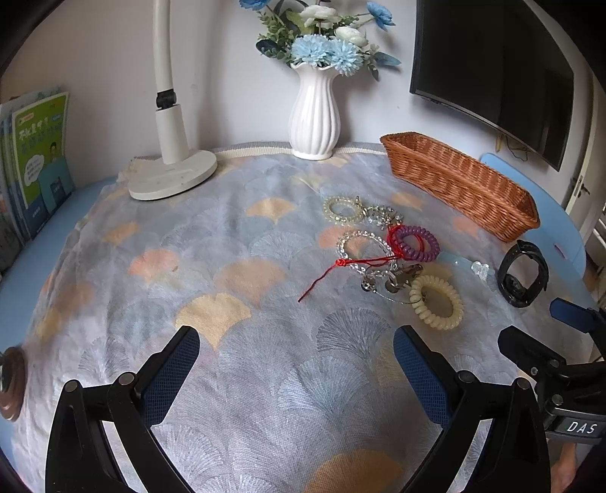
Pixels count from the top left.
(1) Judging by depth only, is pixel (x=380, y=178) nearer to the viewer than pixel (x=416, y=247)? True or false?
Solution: false
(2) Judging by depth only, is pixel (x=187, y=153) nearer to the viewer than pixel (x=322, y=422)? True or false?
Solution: false
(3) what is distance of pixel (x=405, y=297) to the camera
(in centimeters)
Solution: I'd say 18.2 centimeters.
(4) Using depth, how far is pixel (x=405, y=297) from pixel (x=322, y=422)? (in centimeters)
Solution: Straight line: 12.1 centimeters.
